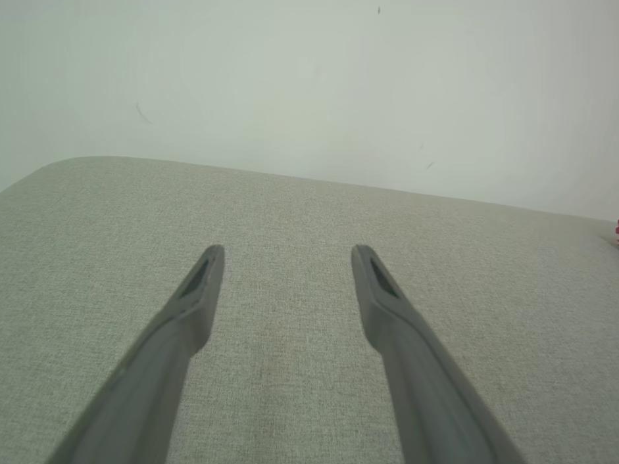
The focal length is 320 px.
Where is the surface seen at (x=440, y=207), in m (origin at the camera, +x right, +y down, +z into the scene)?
(0.178, -0.034, 0.455)

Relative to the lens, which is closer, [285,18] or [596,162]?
[285,18]

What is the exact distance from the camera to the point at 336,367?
22.0cm

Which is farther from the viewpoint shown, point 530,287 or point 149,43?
point 149,43

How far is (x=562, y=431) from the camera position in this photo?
0.726ft

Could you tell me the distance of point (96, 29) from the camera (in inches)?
18.39

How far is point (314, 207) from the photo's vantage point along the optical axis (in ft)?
1.246

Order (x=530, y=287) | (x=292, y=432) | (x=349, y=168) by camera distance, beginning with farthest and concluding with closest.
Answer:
(x=349, y=168)
(x=530, y=287)
(x=292, y=432)

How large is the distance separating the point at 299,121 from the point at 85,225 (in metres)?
0.401

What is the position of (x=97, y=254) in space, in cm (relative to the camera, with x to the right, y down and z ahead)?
(-18.1, 1.9, 26.0)

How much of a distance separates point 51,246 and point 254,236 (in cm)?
17.8

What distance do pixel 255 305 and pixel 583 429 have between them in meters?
0.241

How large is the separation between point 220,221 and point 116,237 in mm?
97

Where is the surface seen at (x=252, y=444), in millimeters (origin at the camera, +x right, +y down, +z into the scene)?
(-32, 119, 179)

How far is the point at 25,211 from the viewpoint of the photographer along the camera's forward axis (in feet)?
0.976

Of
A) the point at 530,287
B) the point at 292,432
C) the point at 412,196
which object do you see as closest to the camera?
the point at 292,432

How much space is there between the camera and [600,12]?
20.58 inches

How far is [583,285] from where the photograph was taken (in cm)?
35.3

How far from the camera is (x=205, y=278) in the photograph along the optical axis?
3.49 inches

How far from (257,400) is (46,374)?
0.129 meters

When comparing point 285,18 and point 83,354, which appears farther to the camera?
point 285,18

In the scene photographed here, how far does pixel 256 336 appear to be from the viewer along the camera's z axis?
226 millimetres

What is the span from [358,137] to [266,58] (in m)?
0.216
